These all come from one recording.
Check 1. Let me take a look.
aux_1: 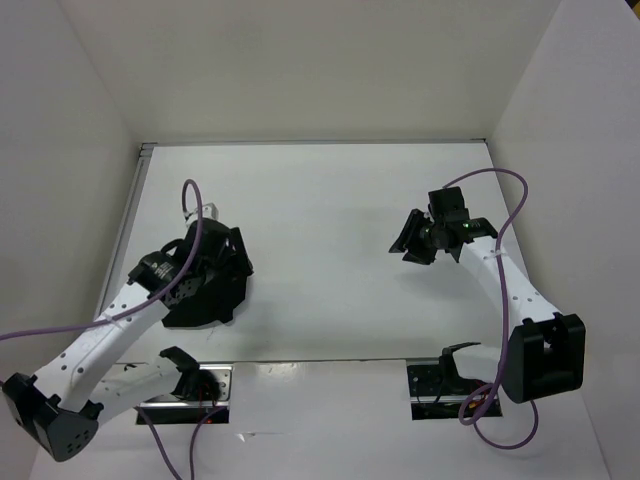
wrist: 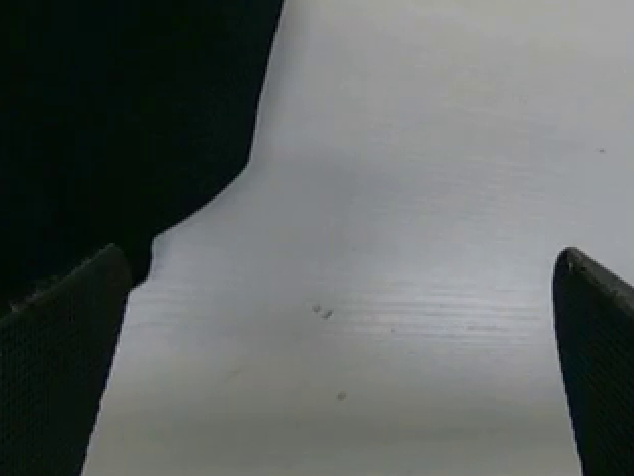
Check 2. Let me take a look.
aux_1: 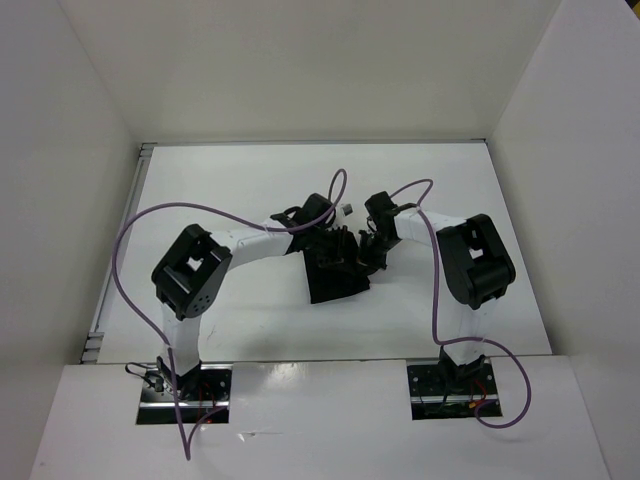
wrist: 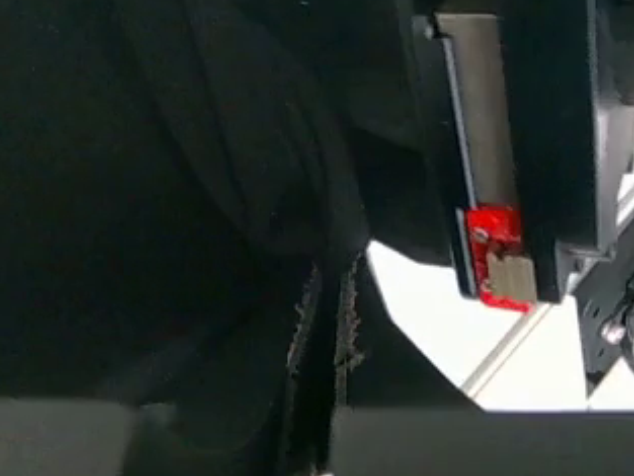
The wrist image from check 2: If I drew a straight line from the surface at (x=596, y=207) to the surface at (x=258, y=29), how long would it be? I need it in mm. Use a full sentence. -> The distance from the surface at (x=596, y=207) to the surface at (x=258, y=29) is 72 millimetres.
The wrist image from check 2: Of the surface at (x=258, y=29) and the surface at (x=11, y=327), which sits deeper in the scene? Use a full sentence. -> Looking at the surface at (x=258, y=29) and the surface at (x=11, y=327), the one further back is the surface at (x=11, y=327).
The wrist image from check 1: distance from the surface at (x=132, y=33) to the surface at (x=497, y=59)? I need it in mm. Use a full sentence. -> The direct distance between the surface at (x=132, y=33) and the surface at (x=497, y=59) works out to 144 millimetres.
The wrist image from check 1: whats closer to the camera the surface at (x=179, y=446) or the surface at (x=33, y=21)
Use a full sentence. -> In the depth comparison of the surface at (x=179, y=446) and the surface at (x=33, y=21), the closer one is the surface at (x=33, y=21).
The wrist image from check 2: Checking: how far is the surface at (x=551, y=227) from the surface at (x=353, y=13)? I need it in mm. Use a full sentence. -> From the surface at (x=551, y=227) to the surface at (x=353, y=13) it is 49 millimetres.
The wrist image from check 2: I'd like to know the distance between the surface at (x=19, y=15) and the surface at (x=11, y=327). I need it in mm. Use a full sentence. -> The 3D distance between the surface at (x=19, y=15) and the surface at (x=11, y=327) comes to 65 millimetres.
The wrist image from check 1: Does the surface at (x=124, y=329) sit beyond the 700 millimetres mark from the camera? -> no
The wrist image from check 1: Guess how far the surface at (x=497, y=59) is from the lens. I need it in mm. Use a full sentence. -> The surface at (x=497, y=59) has a depth from the camera of 317 millimetres.
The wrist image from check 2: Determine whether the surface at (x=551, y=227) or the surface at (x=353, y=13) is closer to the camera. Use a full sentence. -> Measured from the camera, the closer of the surface at (x=551, y=227) and the surface at (x=353, y=13) is the surface at (x=551, y=227).
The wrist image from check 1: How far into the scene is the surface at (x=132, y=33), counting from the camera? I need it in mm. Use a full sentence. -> Relative to the camera, the surface at (x=132, y=33) sits at a depth of 285 millimetres.
